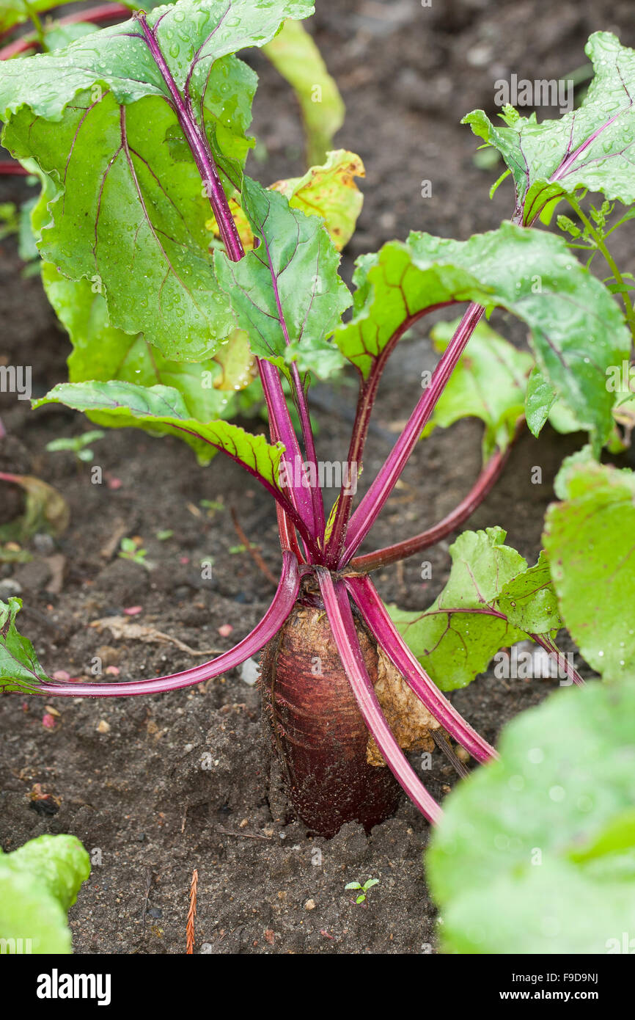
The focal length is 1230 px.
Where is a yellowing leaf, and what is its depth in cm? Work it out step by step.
Position in the image: (316, 198)
Edges: (208, 229), (365, 173)
Size in the image = √((365 - 208)² + (229 - 173)²) = 167 px
Real size ≈ 8.3 cm
Depth = focal length · real size / size in the image = 1230 · 8.3 / 167 = 61.1 cm
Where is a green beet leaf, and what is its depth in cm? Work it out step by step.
Position in the image: (507, 285)
Edges: (357, 268), (628, 342)
Size in the image = √((628 - 357)² + (342 - 268)²) = 281 px
Real size ≈ 9.8 cm
Depth = focal length · real size / size in the image = 1230 · 9.8 / 281 = 42.9 cm
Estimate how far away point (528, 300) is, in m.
0.427
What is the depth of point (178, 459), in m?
0.795
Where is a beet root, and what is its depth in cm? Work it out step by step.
Position in the image: (323, 725)
Edges: (297, 603), (345, 821)
Size in the image = √((345 - 297)² + (821 - 603)²) = 223 px
Real size ≈ 9.6 cm
Depth = focal length · real size / size in the image = 1230 · 9.6 / 223 = 53.0 cm
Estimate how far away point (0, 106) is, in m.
0.481
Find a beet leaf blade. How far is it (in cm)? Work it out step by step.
Position in the image: (285, 284)
Edges: (255, 182), (306, 369)
Size in the image = √((306 - 255)² + (369 - 182)²) = 194 px
Real size ≈ 8.1 cm
Depth = focal length · real size / size in the image = 1230 · 8.1 / 194 = 51.4 cm
